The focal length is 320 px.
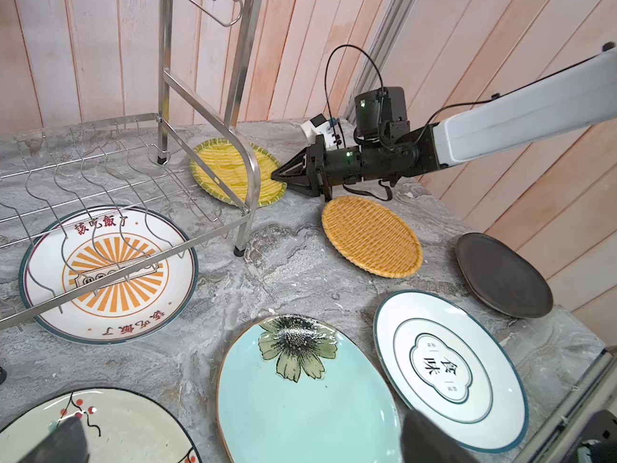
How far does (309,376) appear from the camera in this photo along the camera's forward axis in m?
0.36

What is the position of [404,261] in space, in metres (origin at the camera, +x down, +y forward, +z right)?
(0.048, 0.559, 0.148)

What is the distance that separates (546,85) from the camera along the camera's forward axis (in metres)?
0.38

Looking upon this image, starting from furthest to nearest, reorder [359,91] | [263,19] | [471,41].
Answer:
[359,91] → [471,41] → [263,19]

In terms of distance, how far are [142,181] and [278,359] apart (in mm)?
340

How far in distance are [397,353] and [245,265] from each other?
0.23m

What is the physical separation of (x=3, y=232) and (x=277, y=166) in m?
0.45

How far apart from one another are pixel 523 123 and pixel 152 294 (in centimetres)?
44.8

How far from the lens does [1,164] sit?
400 mm

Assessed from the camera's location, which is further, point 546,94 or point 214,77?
point 214,77

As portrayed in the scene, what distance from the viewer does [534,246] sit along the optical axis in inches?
28.93

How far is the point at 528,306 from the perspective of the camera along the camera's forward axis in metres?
0.61

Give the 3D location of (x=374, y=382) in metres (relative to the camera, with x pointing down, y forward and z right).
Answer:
(0.162, 0.380, 0.071)

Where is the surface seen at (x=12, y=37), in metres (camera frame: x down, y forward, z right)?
(-0.267, 0.399, -0.429)

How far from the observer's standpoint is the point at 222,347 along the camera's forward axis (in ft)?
1.16

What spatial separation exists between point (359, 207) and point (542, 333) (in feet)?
1.10

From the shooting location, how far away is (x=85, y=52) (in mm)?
471

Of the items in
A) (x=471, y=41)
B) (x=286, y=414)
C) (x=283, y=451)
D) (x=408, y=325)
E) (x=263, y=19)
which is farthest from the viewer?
(x=471, y=41)

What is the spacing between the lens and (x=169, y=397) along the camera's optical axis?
297 millimetres

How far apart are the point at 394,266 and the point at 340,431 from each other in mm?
264

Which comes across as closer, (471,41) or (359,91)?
(471,41)

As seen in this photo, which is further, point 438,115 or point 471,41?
point 438,115

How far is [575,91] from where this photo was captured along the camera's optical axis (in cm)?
36.5
